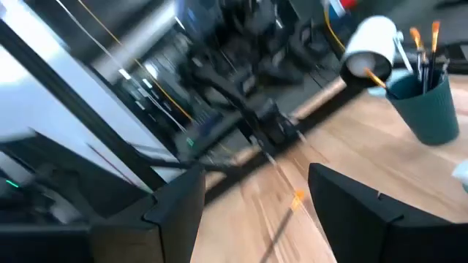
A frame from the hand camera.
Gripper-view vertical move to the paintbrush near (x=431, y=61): up
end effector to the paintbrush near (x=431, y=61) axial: 28.4 cm
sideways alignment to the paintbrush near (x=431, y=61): right: 29.0 cm
